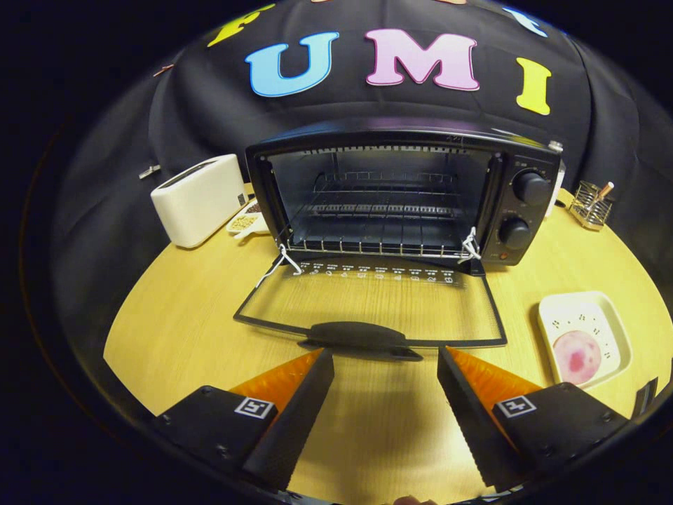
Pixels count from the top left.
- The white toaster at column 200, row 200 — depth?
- 0.386 m
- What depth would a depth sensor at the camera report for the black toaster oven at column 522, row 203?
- 0.171 m
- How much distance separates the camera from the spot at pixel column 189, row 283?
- 0.339 m
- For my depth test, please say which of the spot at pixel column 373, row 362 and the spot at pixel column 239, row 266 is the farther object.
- the spot at pixel column 239, row 266
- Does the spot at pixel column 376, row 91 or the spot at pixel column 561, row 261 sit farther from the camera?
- the spot at pixel column 376, row 91
